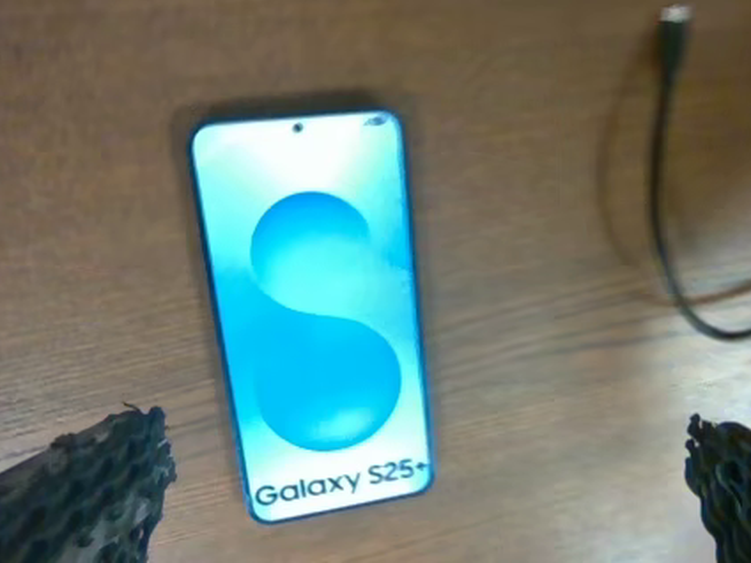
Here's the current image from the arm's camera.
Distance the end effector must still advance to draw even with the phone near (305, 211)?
122 mm
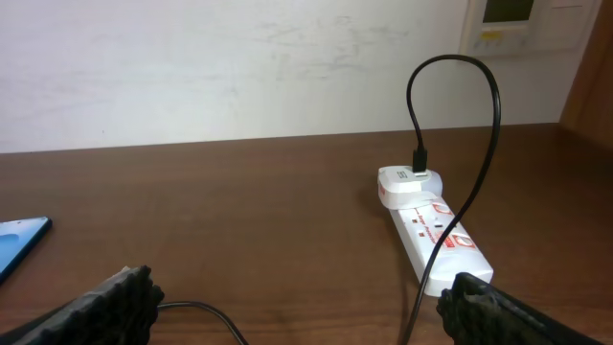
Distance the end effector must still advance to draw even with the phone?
238 mm
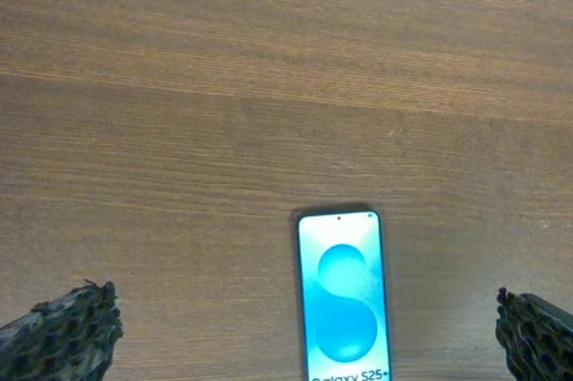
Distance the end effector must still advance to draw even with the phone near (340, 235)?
234 mm
